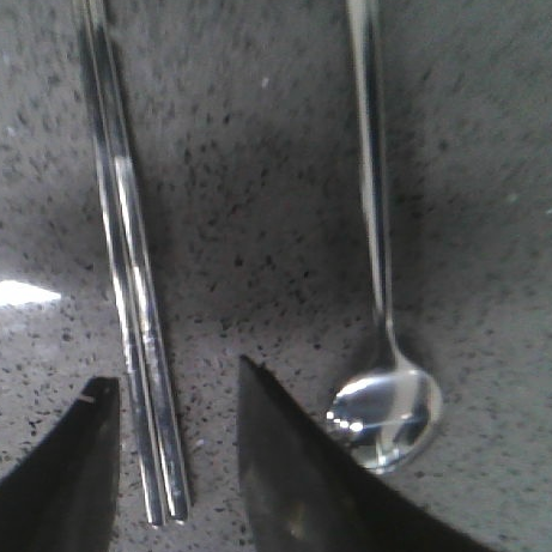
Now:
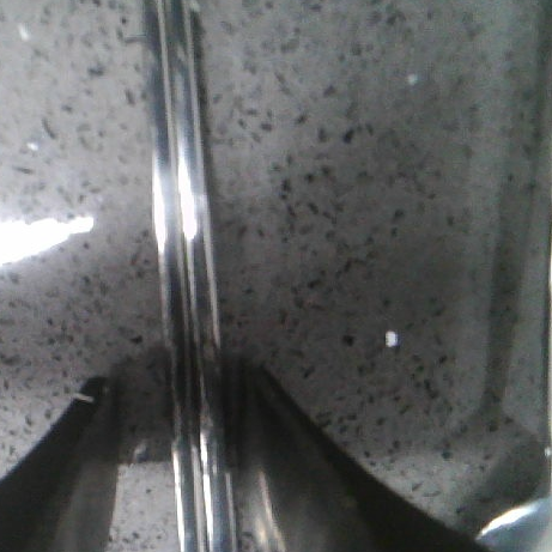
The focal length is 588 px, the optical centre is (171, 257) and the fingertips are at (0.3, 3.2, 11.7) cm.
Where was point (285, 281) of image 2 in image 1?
[191, 221]
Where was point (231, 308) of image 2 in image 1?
[155, 241]
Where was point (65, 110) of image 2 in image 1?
[33, 106]
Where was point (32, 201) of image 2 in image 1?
[11, 169]
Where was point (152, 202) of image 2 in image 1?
[95, 168]
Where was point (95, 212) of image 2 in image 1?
[55, 176]
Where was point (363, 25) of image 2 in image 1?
[230, 46]
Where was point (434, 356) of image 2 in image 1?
[299, 272]
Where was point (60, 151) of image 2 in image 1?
[30, 134]
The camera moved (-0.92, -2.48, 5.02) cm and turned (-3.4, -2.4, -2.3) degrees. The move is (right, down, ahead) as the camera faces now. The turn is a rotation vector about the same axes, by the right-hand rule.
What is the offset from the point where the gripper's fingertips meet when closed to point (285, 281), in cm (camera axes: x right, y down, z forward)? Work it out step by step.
Same point in image 1: (191, 221)
Lens distortion: small
Corrected for the turn = (191, 221) rotated by (3.4, 2.4, 2.3) degrees = (218, 187)
Parallax in y = 187 - 281 = -94 px
Pixels from centre = 187 - 257 = -70 px
Depth = (focal length × move down - pixels from centre × move ahead) / parallax = (588 × (-2.48) - (-70) × 5.02) / (-94) = (-1458.24 - (-351.4)) / (-94) = -1106.84 / (-94) = 11.8 cm
Right of the camera = (x - centre x) × depth / focal length = (285 - 171) × 11.8 / 588 = 2.3 cm
Down from the camera = (y - centre y) × depth / focal length = (281 - 257) × 11.8 / 588 = 0.5 cm
From the fingertips = (right, down, depth) - fingertips = (2.3, 0.5, 11.8) - (0.3, 3.2, 11.7) = (2.0, -2.7, 0.1) cm
Between the fingers? no
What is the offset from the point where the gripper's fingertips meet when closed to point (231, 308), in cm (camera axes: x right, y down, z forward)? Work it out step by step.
Same point in image 1: (155, 241)
Lens distortion: small
Corrected for the turn = (155, 241) rotated by (3.4, 2.4, 2.3) degrees = (181, 206)
Parallax in y = 206 - 308 = -102 px
Pixels from centre = 206 - 257 = -51 px
Depth = (focal length × move down - pixels from centre × move ahead) / parallax = (588 × (-2.48) - (-51) × 5.02) / (-102) = (-1458.24 - (-256.02)) / (-102) = -1202.22 / (-102) = 11.8 cm
Right of the camera = (x - centre x) × depth / focal length = (231 - 171) × 11.8 / 588 = 1.2 cm
Down from the camera = (y - centre y) × depth / focal length = (308 - 257) × 11.8 / 588 = 1.0 cm
From the fingertips = (right, down, depth) - fingertips = (1.2, 1.0, 11.8) - (0.3, 3.2, 11.7) = (0.9, -2.2, 0.1) cm
Between the fingers? no
